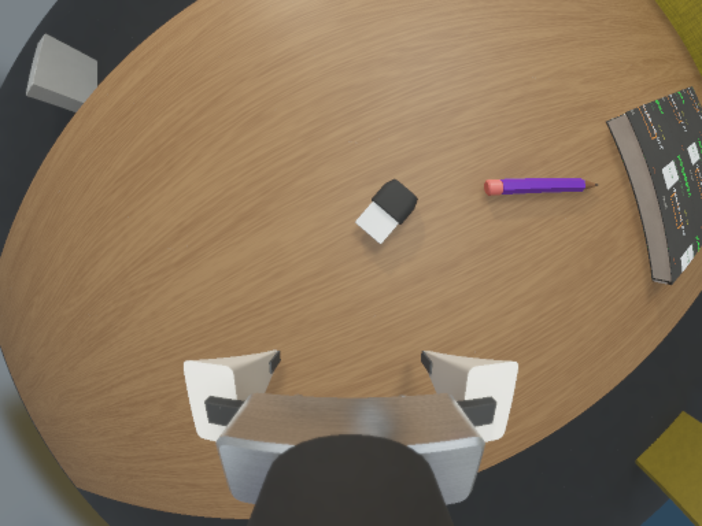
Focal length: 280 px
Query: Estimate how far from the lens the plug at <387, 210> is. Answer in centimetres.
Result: 15.7 centimetres
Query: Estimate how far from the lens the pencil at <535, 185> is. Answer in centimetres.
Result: 15.1 centimetres
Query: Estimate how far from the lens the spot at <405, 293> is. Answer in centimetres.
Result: 17.4 centimetres
